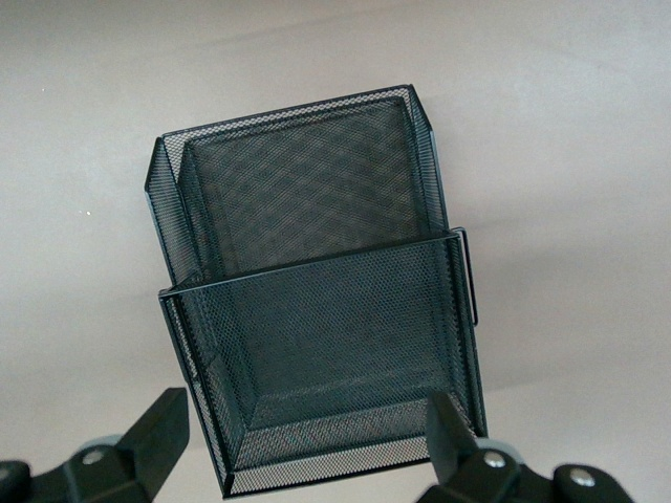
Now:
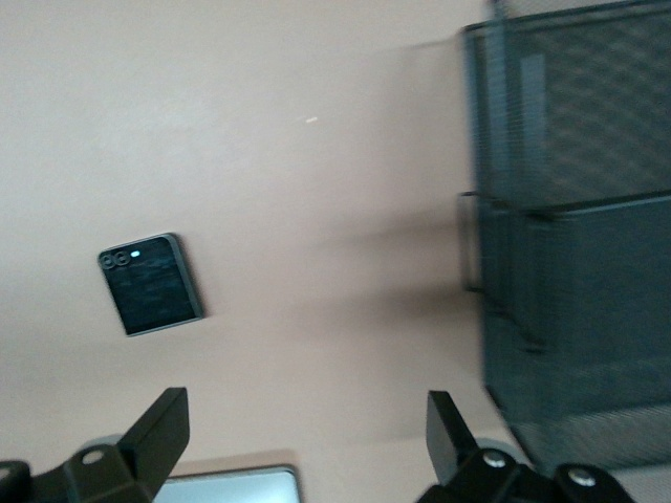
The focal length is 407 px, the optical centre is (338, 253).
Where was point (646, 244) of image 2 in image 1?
[358, 287]
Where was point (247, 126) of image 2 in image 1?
[44, 220]
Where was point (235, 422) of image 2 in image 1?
[68, 442]
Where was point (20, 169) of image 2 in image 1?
out of view
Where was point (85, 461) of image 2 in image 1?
on the gripper
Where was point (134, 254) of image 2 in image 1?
out of view
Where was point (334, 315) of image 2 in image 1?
[131, 355]
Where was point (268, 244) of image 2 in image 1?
[73, 305]
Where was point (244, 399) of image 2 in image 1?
[73, 423]
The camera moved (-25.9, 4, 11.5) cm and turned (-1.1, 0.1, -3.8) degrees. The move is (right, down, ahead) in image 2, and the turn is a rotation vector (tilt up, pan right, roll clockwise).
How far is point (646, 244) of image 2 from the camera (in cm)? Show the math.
Match in image 1: (358, 287)
Lens distortion: small
Without the rotation = (358, 287) rotated by (1.1, -0.1, 3.8) degrees = (355, 280)
Disparity in x = 355 - 646 = -291 px
Pixels from centre = 355 - 338 = 17 px
Depth = (focal length * move right - pixels from centre * move ahead) / disparity = (407 * (-25.9) - 17 * 11.5) / (-291) = (-10541.3 - 195.5) / (-291) = -10736.8 / (-291) = 36.9 cm
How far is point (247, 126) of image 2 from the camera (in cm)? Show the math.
Match in image 1: (44, 220)
Lens distortion: small
Without the rotation = (44, 220) rotated by (1.1, -0.1, 3.8) degrees = (45, 193)
Disparity in x = 45 - 247 = -202 px
Pixels from centre = 45 - 338 = -293 px
Depth = (focal length * move right - pixels from centre * move ahead) / disparity = (407 * (-25.9) - (-293) * 11.5) / (-202) = (-10541.3 - (-3369.5)) / (-202) = -7171.8 / (-202) = 35.5 cm
